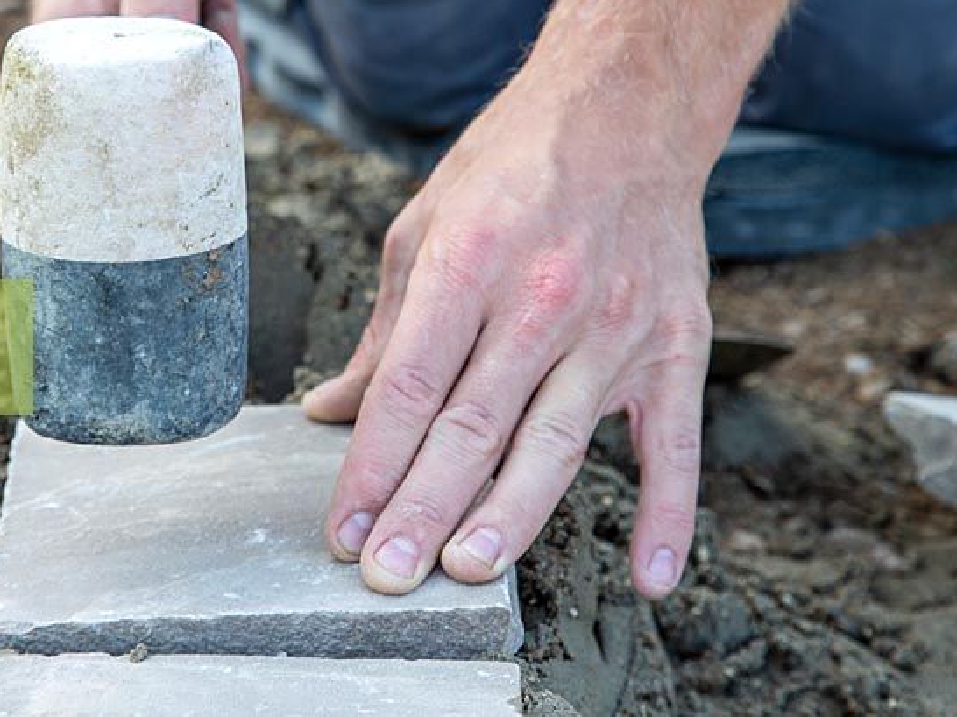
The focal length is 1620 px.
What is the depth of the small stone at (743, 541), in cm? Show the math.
Edges: (725, 538), (766, 545)
True size ≈ 6.3 cm
Size in pixels = sqrt((766 - 725)^2 + (545 - 538)^2) = 42 px
Depth = focal length * true size / size in pixels = 1620 * 6.3 / 42 = 243.0 cm
